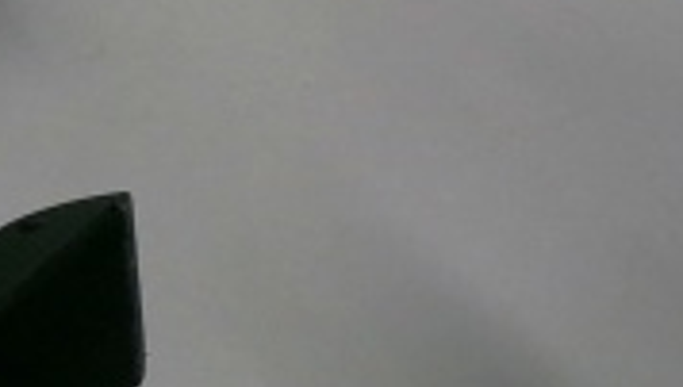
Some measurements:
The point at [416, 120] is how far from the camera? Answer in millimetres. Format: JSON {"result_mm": 204}
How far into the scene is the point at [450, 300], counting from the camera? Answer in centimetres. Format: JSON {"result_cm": 17.7}
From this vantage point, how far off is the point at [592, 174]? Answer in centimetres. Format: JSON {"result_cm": 17.8}
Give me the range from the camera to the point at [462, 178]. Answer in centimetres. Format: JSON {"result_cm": 19.1}
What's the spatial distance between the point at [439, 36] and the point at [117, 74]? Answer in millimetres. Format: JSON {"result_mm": 100}
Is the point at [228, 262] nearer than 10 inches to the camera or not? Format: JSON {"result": true}
